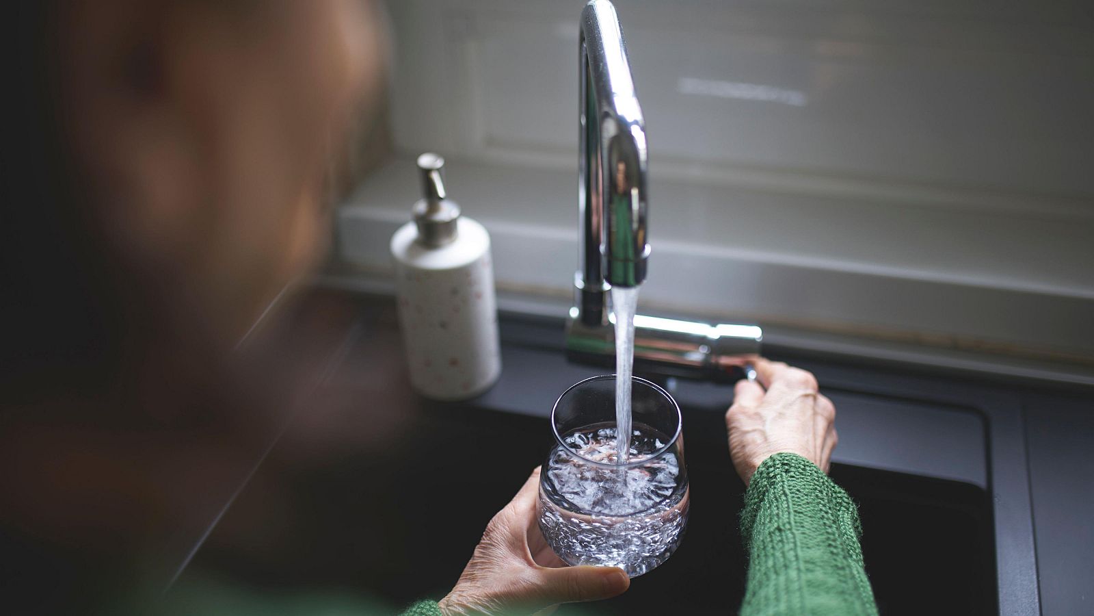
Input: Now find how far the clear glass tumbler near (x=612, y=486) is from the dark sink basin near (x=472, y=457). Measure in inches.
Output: 9.5 in
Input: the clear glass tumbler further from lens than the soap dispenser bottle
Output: nope
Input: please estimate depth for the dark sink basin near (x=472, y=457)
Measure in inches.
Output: 36.3 in
